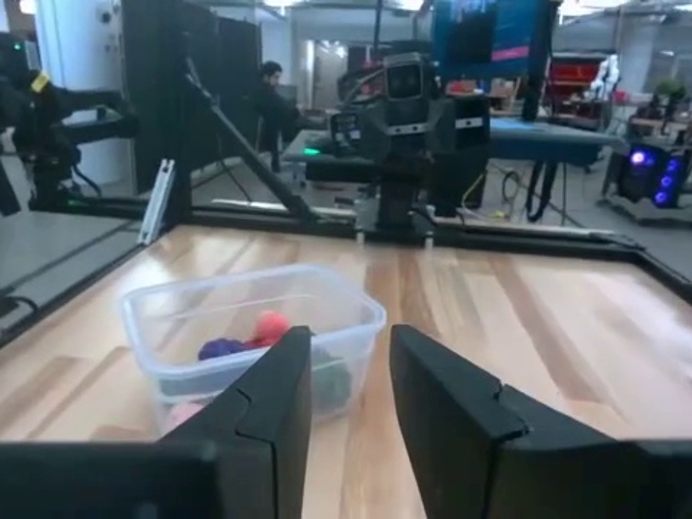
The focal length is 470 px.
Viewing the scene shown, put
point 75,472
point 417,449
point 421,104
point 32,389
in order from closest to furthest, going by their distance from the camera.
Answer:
point 75,472, point 417,449, point 32,389, point 421,104

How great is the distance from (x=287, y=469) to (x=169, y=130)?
2.432 feet

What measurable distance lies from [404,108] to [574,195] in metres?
4.90

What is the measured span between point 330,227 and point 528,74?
535 millimetres

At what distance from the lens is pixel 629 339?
1.685 ft

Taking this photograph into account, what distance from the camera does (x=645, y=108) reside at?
4.45m

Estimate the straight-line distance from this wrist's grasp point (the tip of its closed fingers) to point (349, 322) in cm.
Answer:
25.6

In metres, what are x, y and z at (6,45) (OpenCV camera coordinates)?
(-0.510, -0.322, 0.660)

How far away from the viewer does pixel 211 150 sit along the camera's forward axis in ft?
2.48

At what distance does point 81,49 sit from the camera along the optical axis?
3.74 meters

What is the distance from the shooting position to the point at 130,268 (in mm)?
581

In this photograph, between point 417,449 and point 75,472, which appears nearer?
point 75,472

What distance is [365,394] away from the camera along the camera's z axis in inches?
15.22

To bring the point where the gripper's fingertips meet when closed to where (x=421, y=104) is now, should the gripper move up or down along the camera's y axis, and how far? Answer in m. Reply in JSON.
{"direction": "up", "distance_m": 0.203}

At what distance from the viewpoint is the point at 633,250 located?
0.76 m

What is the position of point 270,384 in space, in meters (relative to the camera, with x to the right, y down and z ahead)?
(-0.012, 0.020, 0.074)

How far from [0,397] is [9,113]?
1.657ft

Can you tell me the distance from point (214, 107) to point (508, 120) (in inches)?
39.12

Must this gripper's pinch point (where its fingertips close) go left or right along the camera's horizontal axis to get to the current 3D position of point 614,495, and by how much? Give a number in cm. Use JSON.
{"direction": "right", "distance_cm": 2.1}

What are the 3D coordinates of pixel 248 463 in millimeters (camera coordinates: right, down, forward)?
(-10, 20, 45)

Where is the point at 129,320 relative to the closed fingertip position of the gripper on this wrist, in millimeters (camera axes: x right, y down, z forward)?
(-145, 21, 188)

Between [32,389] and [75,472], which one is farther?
[32,389]

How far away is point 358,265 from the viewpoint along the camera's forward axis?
652 mm

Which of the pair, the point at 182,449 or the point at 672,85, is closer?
the point at 182,449

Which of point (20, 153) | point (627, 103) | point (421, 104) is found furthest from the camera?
point (627, 103)

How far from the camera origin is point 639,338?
1.692ft

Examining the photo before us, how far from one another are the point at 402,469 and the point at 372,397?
76 mm
